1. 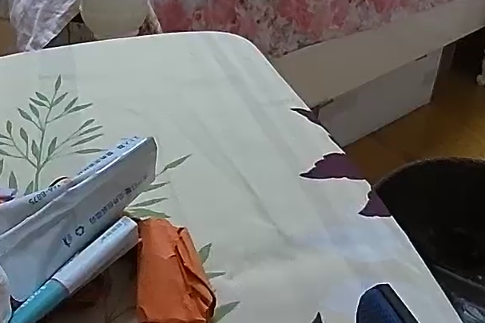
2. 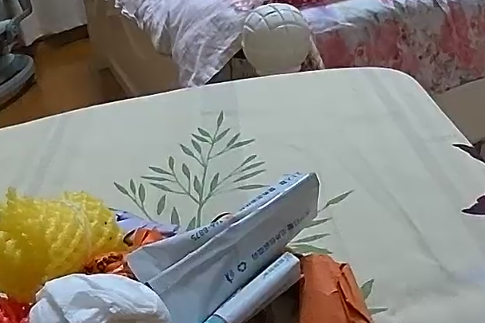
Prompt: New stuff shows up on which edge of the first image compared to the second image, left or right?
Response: right

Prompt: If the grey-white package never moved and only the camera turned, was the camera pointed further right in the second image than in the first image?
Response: no

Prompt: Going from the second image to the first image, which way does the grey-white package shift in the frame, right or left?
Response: left

